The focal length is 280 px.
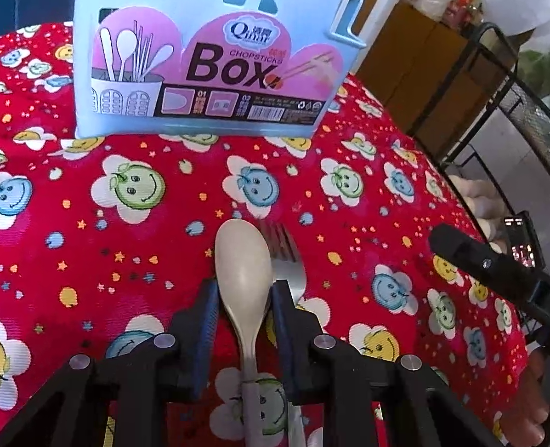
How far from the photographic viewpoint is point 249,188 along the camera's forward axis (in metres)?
0.171

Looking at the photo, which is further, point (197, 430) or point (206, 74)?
point (206, 74)

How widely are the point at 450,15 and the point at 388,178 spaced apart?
0.997 m

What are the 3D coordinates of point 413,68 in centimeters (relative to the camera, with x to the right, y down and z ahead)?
(52.2, -55.4, 84.0)

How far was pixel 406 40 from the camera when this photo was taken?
860 mm

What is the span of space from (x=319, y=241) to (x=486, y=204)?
0.442m

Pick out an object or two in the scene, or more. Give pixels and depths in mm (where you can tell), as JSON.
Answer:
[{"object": "beige spoon", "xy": [243, 266], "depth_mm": 120}, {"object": "red smiley tablecloth", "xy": [23, 230], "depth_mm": 98}, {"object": "light blue utensil box", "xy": [203, 50], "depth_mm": 129}, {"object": "metal fork", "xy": [287, 261], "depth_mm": 140}, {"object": "black wire rack", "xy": [530, 119]}]

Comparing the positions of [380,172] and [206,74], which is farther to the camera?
[380,172]

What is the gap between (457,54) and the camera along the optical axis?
652 mm

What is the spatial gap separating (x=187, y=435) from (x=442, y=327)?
172mm

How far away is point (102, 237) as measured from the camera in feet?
0.388

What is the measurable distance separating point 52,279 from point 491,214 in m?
0.599

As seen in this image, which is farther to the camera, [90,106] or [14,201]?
[90,106]

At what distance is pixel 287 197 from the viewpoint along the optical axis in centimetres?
18.1

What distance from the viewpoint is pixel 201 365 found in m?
0.074

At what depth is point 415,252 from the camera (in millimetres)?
199

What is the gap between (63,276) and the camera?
0.101 m

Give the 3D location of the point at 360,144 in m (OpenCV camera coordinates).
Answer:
(0.079, -0.071, 0.243)
